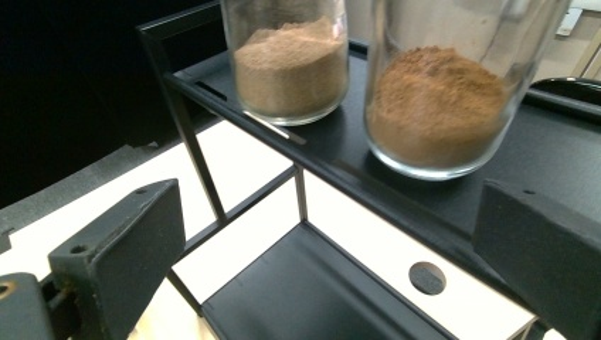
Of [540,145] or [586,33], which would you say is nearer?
[540,145]

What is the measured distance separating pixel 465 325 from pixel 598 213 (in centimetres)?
28.1

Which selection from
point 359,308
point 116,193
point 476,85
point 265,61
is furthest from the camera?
point 116,193

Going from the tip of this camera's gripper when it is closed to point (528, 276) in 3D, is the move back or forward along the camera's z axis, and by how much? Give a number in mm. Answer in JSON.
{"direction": "back", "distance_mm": 39}

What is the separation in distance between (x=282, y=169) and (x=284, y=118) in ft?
1.25

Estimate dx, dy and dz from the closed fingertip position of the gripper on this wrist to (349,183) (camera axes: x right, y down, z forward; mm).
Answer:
(13, 0, 26)

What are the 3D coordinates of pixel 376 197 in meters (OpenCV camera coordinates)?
(0.033, 0.012, 0.133)

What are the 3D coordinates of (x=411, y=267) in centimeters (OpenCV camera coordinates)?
(14.7, 12.8, 40.3)

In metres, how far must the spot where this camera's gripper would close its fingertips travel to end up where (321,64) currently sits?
0.07

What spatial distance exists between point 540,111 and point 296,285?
308 millimetres

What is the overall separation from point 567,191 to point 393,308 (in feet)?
0.88

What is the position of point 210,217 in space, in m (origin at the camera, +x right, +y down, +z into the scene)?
(-0.139, 0.075, 0.481)

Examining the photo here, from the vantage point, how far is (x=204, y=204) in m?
0.50

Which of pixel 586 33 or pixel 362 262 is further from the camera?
pixel 586 33

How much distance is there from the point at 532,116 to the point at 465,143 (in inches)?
3.23

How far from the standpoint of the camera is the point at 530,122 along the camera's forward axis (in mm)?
169

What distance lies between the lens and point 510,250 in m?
0.08

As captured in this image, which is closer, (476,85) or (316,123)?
(476,85)

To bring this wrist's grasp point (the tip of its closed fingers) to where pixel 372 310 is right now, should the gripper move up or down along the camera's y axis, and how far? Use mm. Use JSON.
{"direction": "down", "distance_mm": 157}

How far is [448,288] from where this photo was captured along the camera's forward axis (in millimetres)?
380

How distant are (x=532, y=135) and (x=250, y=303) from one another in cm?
32.9

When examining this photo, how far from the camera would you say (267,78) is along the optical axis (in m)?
0.16

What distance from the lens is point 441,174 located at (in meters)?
0.14

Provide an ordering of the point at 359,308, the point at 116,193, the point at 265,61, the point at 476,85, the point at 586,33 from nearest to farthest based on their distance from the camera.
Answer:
1. the point at 476,85
2. the point at 265,61
3. the point at 359,308
4. the point at 116,193
5. the point at 586,33

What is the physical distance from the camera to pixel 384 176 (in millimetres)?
150

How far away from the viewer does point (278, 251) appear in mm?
419

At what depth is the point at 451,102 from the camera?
0.12 metres
